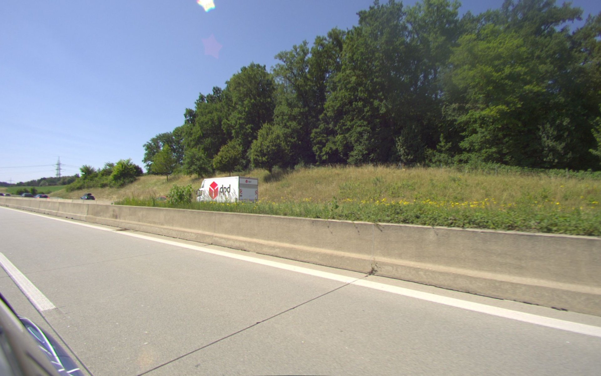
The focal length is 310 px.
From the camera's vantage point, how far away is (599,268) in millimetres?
3697

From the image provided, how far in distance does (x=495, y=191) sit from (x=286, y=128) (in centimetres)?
4287

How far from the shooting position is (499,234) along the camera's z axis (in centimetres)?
443

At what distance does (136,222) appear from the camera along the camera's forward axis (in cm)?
1246

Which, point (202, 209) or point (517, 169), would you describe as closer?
point (202, 209)

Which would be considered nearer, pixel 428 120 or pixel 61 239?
pixel 61 239

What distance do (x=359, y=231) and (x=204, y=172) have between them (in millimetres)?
65586

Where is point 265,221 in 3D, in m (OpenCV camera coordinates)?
(-0.74, 0.81, 7.61)

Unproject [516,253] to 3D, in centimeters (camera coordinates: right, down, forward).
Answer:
(303, 88, 428)

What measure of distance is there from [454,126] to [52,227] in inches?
1854

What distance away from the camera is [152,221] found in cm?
1155

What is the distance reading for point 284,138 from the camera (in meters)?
61.0

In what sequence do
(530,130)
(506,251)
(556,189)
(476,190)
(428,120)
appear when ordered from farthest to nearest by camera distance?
1. (428,120)
2. (530,130)
3. (476,190)
4. (556,189)
5. (506,251)

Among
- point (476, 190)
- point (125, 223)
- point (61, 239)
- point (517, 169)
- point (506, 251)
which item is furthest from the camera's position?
point (517, 169)

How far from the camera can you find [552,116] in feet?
118

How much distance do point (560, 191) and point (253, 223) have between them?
87.0 ft

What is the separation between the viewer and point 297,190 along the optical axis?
41.9 meters

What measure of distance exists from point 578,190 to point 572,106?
70.6 feet

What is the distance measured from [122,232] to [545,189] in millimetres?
29478

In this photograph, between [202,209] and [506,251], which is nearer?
[506,251]

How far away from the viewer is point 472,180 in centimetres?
3005

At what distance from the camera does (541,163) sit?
123ft

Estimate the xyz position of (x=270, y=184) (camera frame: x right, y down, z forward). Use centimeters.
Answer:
(-244, -22, 3069)
